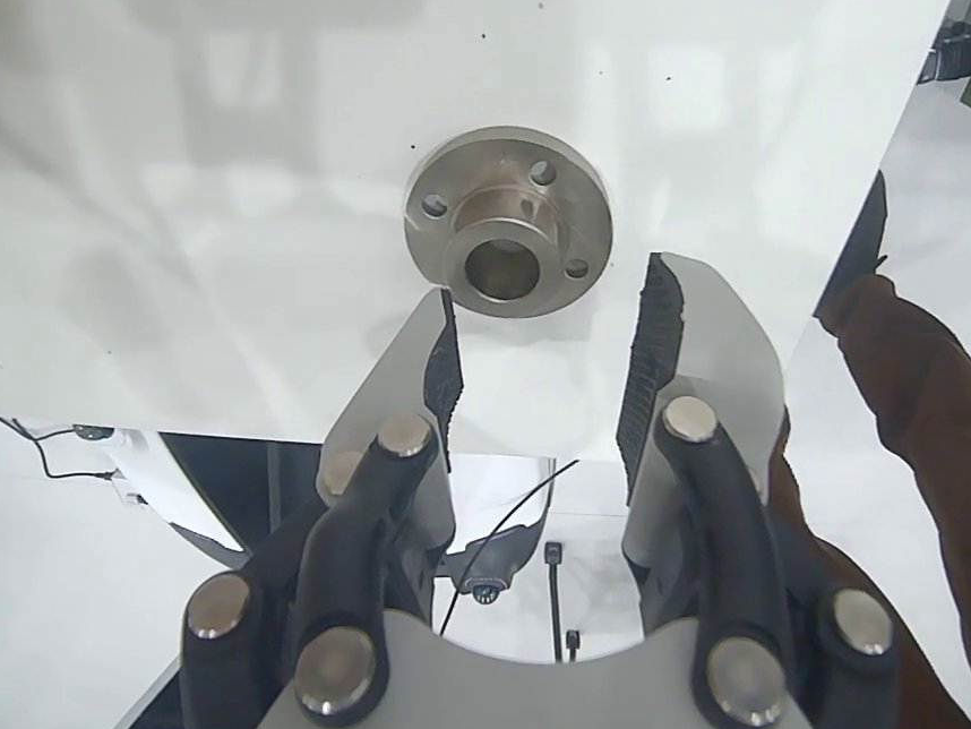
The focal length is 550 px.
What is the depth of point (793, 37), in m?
0.121
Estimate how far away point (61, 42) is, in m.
0.123
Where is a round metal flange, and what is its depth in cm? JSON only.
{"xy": [506, 234], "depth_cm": 13.1}
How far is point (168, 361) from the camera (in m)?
0.188
